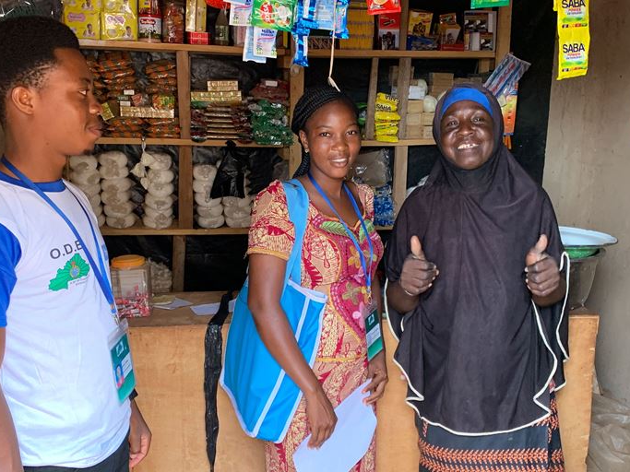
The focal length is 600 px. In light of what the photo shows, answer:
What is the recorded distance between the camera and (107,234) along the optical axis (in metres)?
3.61

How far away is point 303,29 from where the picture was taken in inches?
74.2

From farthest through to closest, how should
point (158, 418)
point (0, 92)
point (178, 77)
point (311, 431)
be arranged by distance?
point (178, 77), point (158, 418), point (311, 431), point (0, 92)

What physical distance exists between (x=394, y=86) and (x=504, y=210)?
2274 mm

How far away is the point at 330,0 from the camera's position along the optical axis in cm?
188

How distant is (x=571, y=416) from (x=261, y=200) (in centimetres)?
145

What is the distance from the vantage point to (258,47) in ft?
6.05

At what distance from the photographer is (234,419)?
82.0 inches

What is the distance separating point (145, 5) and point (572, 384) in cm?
278

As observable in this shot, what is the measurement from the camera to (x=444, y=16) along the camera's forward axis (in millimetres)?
3610

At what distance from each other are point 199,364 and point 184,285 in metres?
1.87

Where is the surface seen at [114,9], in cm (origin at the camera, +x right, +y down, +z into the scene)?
(-105, -119, 315)

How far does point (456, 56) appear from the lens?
3578 mm

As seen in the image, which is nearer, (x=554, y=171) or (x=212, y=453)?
(x=212, y=453)

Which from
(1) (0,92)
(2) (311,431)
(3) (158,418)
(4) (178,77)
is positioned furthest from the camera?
(4) (178,77)

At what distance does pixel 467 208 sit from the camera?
1675 millimetres

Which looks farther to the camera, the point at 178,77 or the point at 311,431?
the point at 178,77

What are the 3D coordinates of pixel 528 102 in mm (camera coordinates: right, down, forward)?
(1325, -826, 3742)

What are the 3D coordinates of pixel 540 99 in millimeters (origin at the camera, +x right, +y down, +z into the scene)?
(1390, -846, 3734)

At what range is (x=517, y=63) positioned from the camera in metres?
3.52

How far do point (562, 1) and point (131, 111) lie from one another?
2.41 metres

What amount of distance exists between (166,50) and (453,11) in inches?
69.9
